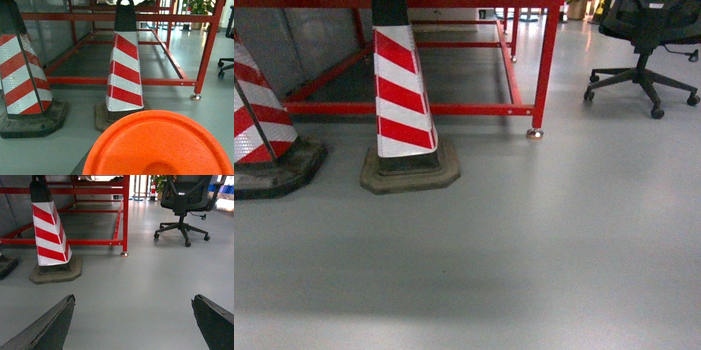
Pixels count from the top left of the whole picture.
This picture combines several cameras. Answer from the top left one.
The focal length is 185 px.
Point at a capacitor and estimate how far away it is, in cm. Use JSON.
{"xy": [160, 165], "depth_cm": 6.2}
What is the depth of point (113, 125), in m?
0.07
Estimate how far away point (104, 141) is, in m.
0.07
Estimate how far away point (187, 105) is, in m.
1.29
